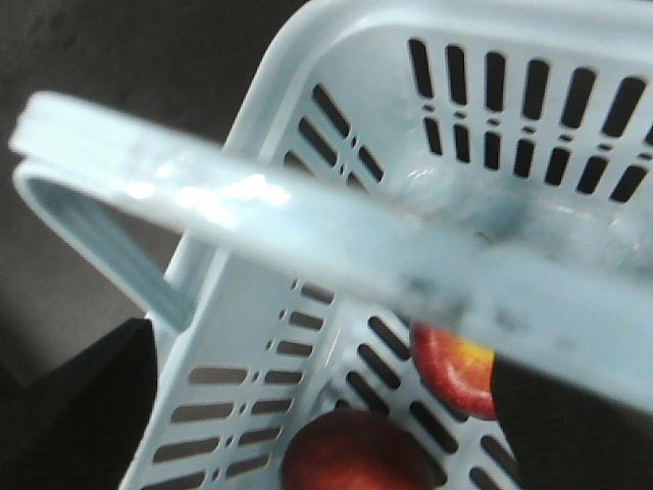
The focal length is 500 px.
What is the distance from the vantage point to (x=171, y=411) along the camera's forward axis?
0.204 metres

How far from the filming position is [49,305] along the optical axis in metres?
0.399

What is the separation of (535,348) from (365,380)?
0.237 metres

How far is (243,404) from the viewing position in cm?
25.7

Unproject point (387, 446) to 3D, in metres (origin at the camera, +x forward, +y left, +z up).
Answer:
(0.244, -0.029, -0.102)

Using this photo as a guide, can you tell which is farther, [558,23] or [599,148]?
[599,148]

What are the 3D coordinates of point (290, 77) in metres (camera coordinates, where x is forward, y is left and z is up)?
(0.210, 0.014, 0.063)

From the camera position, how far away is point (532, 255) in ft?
0.244

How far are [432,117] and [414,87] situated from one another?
2.9cm

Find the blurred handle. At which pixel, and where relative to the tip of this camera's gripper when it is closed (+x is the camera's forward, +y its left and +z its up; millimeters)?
[307, 256], offset (-43, 3, 26)

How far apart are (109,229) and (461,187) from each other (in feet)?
0.741

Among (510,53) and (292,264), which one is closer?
(292,264)

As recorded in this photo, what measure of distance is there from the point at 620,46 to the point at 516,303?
0.490 ft

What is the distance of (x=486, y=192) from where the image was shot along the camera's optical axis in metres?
0.311

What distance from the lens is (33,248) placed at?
1.380 ft

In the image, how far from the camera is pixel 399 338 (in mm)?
313

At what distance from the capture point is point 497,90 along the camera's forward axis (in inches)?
8.71
